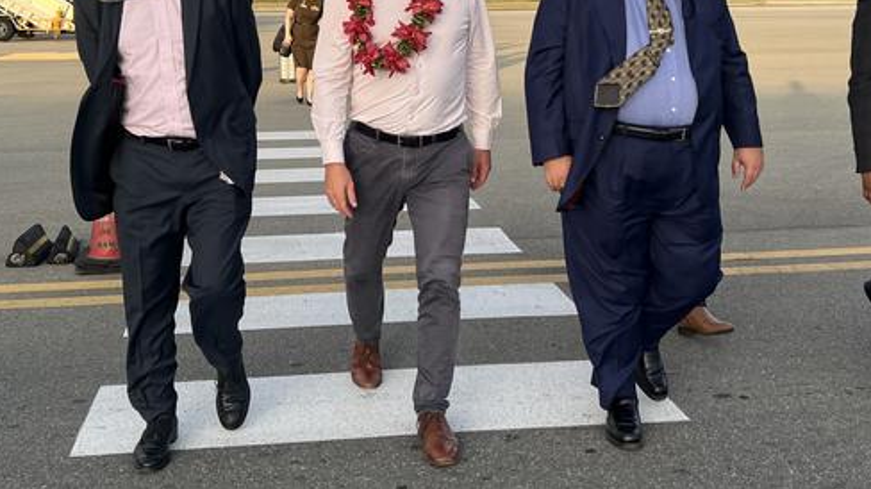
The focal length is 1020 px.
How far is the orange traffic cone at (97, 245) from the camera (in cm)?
603.1
